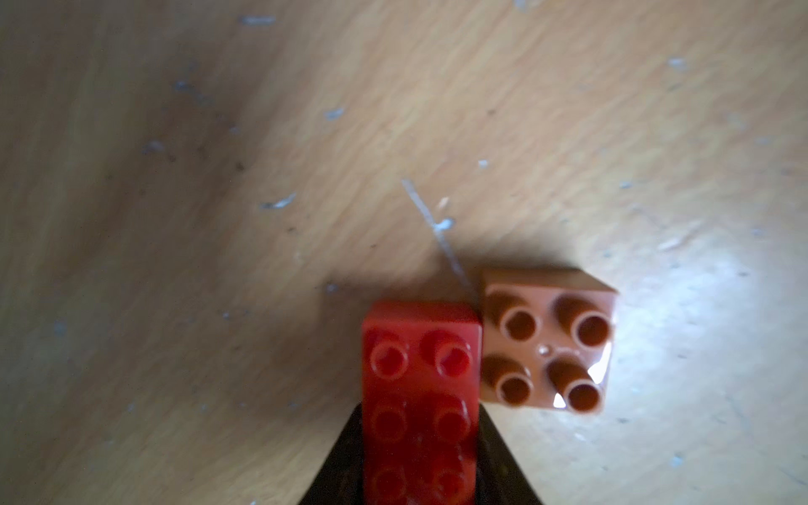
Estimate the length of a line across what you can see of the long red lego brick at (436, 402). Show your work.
Real size ≈ 3.1 cm
Edges: (362, 402), (478, 402)
Size in pixels = 478 - 362 = 116 px
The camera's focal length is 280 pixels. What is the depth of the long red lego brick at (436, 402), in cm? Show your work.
Depth = focal length × real size / size in pixels = 280 × 3.1 / 116 = 7.5 cm
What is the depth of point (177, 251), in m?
0.10
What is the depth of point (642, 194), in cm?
8.0
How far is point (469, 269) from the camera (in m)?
0.09
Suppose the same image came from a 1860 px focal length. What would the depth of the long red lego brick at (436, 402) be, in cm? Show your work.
Depth = focal length × real size / size in pixels = 1860 × 3.1 / 116 = 49.7 cm
